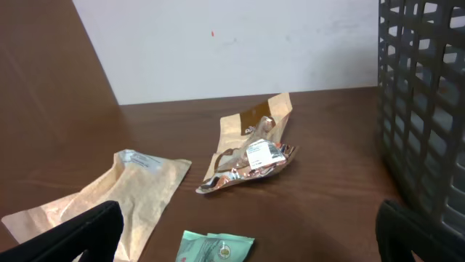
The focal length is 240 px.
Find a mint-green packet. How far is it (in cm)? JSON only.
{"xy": [213, 247], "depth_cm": 23.2}
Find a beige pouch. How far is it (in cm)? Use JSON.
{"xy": [139, 183], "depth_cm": 34.8}
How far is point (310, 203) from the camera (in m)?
0.305
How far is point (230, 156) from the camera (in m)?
0.404
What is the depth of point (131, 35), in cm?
61.8
